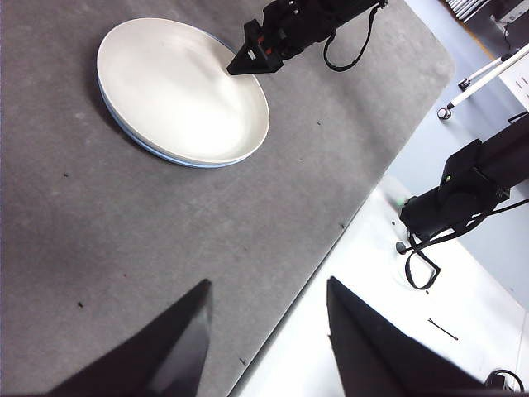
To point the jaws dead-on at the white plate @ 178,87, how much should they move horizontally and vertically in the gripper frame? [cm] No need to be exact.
left 11 centimeters and up 4 centimeters
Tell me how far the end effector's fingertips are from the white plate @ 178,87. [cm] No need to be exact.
39 centimeters
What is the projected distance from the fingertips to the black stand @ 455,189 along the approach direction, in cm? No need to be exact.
33 centimeters
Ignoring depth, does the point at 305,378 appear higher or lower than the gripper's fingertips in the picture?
lower
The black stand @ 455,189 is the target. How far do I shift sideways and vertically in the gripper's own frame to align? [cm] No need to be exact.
right 22 centimeters and down 8 centimeters
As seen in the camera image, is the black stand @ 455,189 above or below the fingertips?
above
